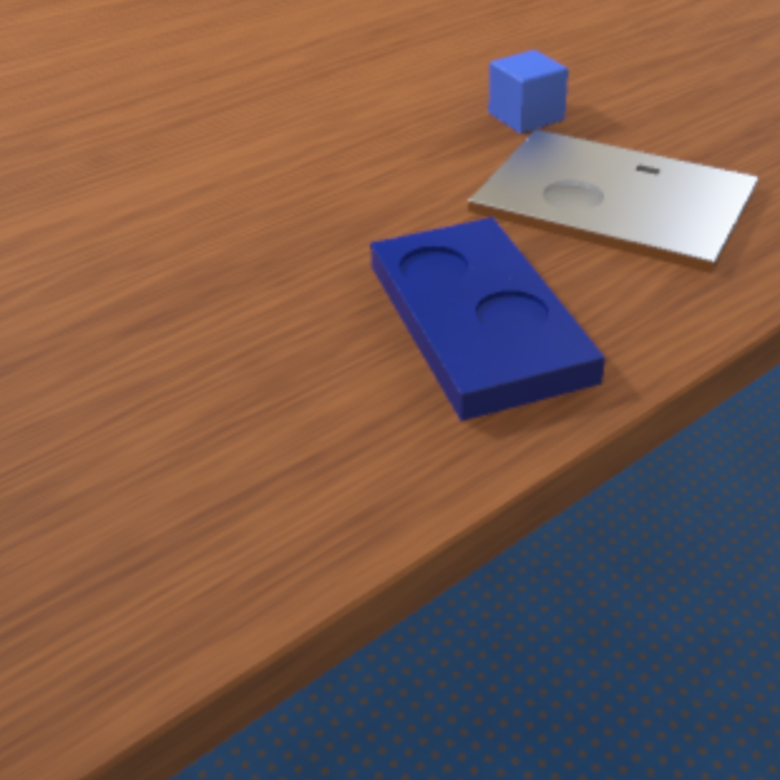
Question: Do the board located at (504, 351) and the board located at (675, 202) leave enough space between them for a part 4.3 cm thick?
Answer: nope

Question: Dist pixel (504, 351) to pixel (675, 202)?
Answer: 18.0 cm

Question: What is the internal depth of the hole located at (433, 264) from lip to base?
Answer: 0.4 cm

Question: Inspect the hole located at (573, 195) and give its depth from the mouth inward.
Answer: 0.4 cm

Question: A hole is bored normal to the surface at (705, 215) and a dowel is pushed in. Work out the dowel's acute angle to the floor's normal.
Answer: 0 deg

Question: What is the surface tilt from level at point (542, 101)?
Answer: 90 deg

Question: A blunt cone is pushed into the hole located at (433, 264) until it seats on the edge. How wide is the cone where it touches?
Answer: 3.6 cm

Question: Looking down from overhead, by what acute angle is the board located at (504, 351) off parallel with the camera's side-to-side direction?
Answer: 72 deg

